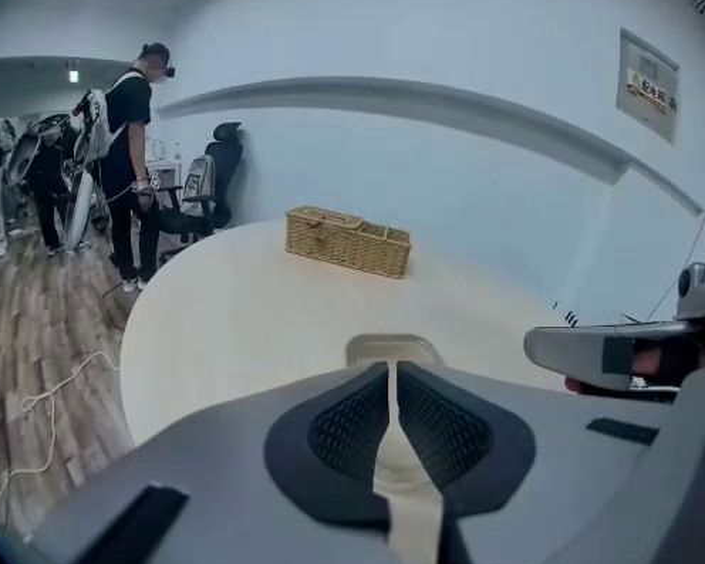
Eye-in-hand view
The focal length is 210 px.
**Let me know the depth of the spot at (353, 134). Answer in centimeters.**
about 109.2 centimetres

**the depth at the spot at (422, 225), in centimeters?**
about 113.1 centimetres

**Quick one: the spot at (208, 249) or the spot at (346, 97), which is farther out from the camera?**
the spot at (346, 97)

